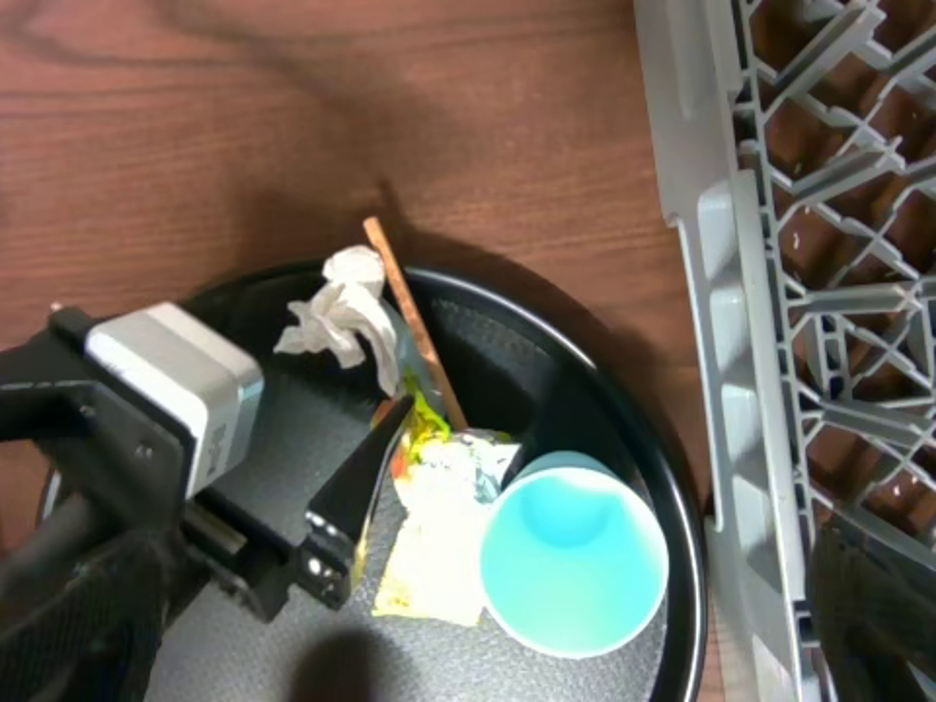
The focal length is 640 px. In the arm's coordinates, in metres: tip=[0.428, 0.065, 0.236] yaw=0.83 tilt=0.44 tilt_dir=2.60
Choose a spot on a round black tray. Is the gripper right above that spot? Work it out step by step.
Round black tray: pixel (537, 392)
Where the gripper would land: (530, 415)
Error right in the picture ≈ 0.003 m
Error up in the picture ≈ 0.012 m
Picture right, in the arm's axes = (cos(yaw), sin(yaw)) = (cos(0.83), sin(0.83)) = (0.675, 0.738)
Picture up, in the arm's axes = (-sin(yaw), cos(yaw)) = (-0.738, 0.675)
Move = error right × picture right + error up × picture up = 0.003 × (0.675, 0.738) + 0.012 × (-0.738, 0.675) = (-0.007, 0.010) m
New position = tip + move = (0.428, 0.065) + (-0.007, 0.010) = (0.421, 0.075) m
Distance to move = √((-0.007)² + 0.010²) = 0.012 m
Lined up (within 0.02 m)? 0.012 < 0.02, so yes
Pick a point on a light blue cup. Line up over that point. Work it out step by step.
Light blue cup: pixel (576, 554)
Where the gripper would land: (530, 415)
Error right in the picture ≈ 0.024 m
Error up in the picture ≈ -0.068 m
Picture right, in the arm's axes = (cos(yaw), sin(yaw)) = (cos(0.83), sin(0.83)) = (0.675, 0.738)
Picture up, in the arm's axes = (-sin(yaw), cos(yaw)) = (-0.738, 0.675)
Move = error right × picture right + error up × picture up = 0.024 × (0.675, 0.738) + (-0.068) × (-0.738, 0.675) = (0.066, -0.028) m
New position = tip + move = (0.428, 0.065) + (0.066, -0.028) = (0.494, 0.037) m
Distance to move = √(0.066² + (-0.028)²) = 0.072 m
Already lined up (within 0.02 m)? 0.072 ≥ 0.02, so no
